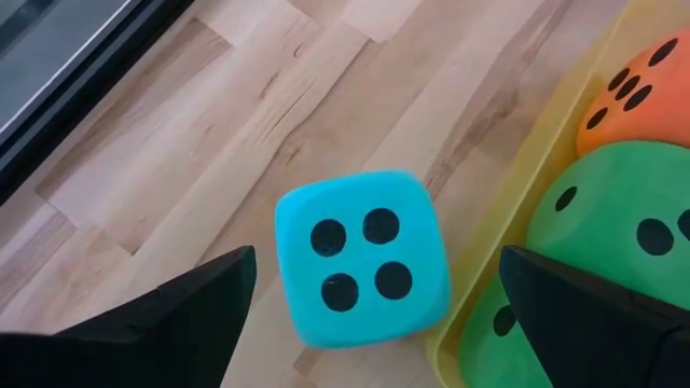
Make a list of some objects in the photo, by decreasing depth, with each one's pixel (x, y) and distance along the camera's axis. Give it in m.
1. yellow plastic bin: [549, 149]; 0.251 m
2. orange dice: [648, 99]; 0.192 m
3. green dice: [495, 351]; 0.175 m
4. green dice: [620, 215]; 0.165 m
5. blue dice: [363, 261]; 0.162 m

